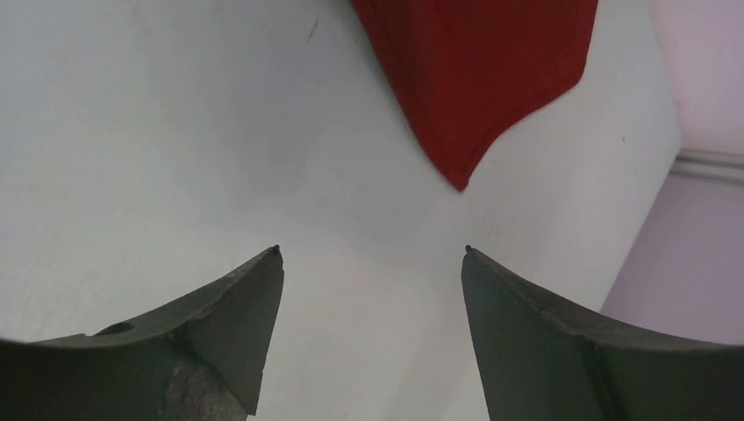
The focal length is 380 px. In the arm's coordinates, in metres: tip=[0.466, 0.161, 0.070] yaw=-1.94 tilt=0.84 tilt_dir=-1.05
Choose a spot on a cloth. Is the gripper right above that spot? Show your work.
Cloth: pixel (482, 59)
Where the gripper would land: (308, 219)
Gap right in the picture ≈ 0.105 m
Gap up in the picture ≈ 0.083 m
Picture right, in the arm's axes = (cos(yaw), sin(yaw)) = (cos(-1.94), sin(-1.94)) = (-0.361, -0.933)
Picture up, in the arm's axes = (-sin(yaw), cos(yaw)) = (0.933, -0.361)
Move = gap right × picture right + gap up × picture up = 0.105 × (-0.361, -0.933) + 0.083 × (0.933, -0.361) = (0.040, -0.128) m
Goal = tip + move = (0.466, 0.161) + (0.040, -0.128) = (0.506, 0.033) m
Distance to move = √(0.040² + (-0.128)²) = 0.134 m
Lined up (within 0.02 m)? 0.134 ≥ 0.02, so no
